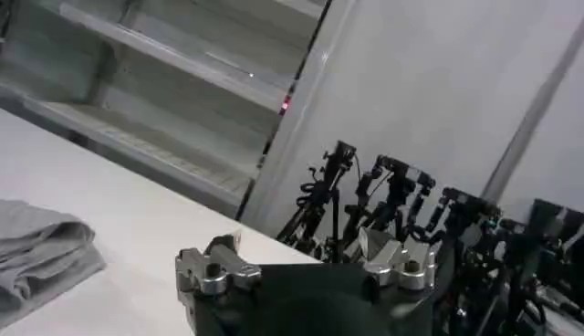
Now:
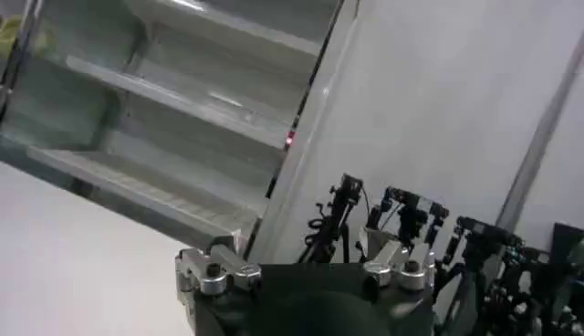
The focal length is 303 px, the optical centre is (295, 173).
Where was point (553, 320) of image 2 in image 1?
[521, 284]
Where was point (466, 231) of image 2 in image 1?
[451, 201]
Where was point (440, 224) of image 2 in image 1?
[426, 193]
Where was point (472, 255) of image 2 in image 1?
[453, 223]
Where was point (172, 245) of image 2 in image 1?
[170, 196]
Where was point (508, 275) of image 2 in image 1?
[484, 242]
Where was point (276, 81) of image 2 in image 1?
[275, 43]
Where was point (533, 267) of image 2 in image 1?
[508, 237]
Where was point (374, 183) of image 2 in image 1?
[367, 151]
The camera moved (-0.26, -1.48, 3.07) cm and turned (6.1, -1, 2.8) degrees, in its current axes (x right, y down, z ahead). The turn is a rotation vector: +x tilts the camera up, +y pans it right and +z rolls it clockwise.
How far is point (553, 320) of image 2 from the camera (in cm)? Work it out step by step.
In image 1: (521, 284)
Lens distortion: small
With the camera's turn undone = (521, 284) rotated by (-6.1, 1, -2.8) degrees = (546, 312)
Parallax in y = 312 − 320 = -8 px, too small to triangulate
Depth ≈ 99.6 cm
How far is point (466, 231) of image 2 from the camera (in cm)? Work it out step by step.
In image 1: (451, 201)
Lens distortion: small
With the camera's turn undone = (451, 201) rotated by (-6.1, 1, -2.8) degrees = (462, 226)
Parallax in y = 226 − 231 = -5 px, too small to triangulate
Depth ≈ 120.9 cm
